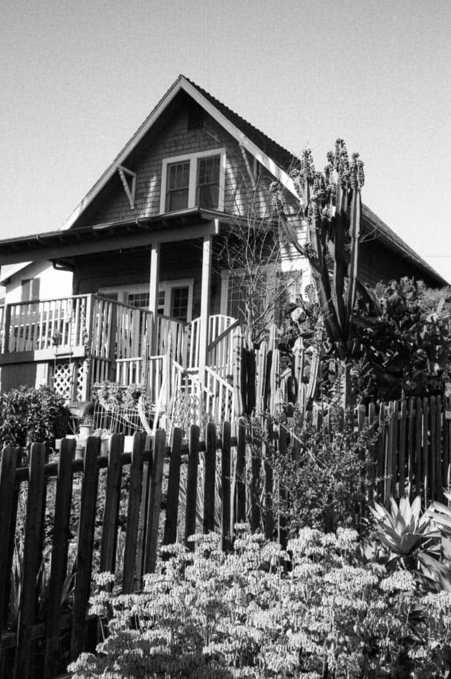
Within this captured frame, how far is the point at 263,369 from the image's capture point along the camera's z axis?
729 centimetres

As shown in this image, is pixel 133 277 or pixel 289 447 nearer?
pixel 289 447

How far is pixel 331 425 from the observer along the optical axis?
6859 millimetres

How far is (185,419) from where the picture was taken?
997 cm

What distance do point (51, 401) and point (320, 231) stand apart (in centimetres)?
722

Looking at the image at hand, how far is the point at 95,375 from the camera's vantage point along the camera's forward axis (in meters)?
16.0

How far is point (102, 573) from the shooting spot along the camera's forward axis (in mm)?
4202

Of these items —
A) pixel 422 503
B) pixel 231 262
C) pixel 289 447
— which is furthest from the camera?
pixel 231 262

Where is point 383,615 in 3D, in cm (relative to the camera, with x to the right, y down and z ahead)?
(82, 143, 412)

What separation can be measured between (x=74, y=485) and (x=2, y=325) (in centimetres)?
943

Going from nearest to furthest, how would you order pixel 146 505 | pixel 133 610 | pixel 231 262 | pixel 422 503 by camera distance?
pixel 133 610 → pixel 146 505 → pixel 422 503 → pixel 231 262

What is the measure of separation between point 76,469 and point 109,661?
131 cm

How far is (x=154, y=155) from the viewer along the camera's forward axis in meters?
22.1

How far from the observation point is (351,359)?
8.54 m

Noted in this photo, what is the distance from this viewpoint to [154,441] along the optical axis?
5375 millimetres

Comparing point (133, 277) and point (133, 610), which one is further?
point (133, 277)

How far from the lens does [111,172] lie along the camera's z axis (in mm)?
21837

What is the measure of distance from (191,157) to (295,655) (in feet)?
61.5

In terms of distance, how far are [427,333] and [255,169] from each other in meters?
11.4

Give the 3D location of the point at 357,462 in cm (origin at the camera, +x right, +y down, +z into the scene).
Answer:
(106, 99, 640)

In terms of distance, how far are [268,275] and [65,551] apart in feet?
45.8

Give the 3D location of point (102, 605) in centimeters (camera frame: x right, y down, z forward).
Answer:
(-63, 138, 412)

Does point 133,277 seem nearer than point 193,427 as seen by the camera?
No
